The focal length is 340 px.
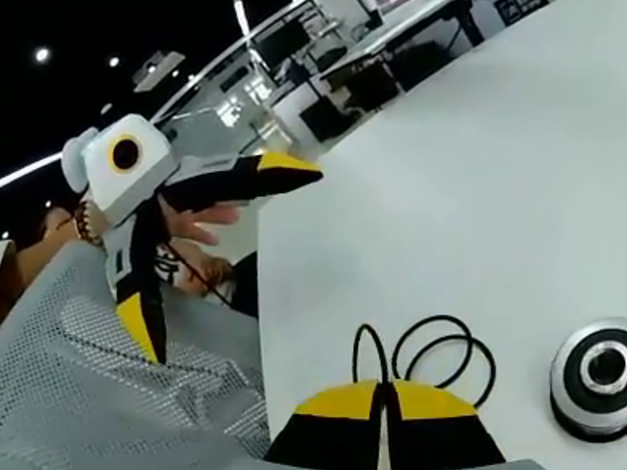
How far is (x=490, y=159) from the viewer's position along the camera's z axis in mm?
232

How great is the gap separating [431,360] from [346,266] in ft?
0.393

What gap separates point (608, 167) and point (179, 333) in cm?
32.8

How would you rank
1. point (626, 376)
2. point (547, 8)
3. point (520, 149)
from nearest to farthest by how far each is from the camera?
point (626, 376) → point (520, 149) → point (547, 8)

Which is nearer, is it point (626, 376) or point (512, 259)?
point (626, 376)

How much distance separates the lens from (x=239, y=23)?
3.974 metres

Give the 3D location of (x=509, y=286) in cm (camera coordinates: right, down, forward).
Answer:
(9.6, 2.8, 14.7)

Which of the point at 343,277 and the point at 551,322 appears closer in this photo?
the point at 551,322

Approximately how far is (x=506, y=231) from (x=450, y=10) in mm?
548

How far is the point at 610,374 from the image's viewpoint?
0.071m

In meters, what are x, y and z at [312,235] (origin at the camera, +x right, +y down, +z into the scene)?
(-0.001, 0.001, 0.341)

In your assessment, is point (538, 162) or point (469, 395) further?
point (538, 162)

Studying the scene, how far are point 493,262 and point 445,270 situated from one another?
3.0 cm

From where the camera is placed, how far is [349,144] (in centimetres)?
48.7

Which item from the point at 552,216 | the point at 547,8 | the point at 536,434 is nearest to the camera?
the point at 536,434

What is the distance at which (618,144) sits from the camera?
0.144m

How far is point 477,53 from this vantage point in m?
0.451

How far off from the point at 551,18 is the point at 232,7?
4292mm

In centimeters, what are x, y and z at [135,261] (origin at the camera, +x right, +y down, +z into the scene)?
(-11.9, 1.9, 20.1)

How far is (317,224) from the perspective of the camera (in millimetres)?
353

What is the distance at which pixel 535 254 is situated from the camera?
0.483 feet

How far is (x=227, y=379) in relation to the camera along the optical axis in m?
0.238

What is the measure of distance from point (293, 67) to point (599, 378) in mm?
3716
